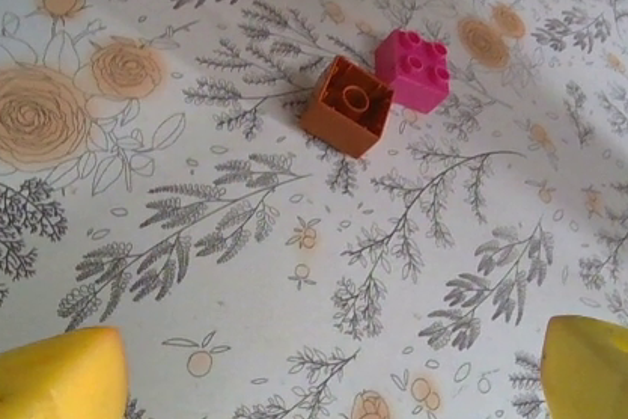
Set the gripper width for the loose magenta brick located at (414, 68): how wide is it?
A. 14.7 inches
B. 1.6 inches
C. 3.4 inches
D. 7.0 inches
B
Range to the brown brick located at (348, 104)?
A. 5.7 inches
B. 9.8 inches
B
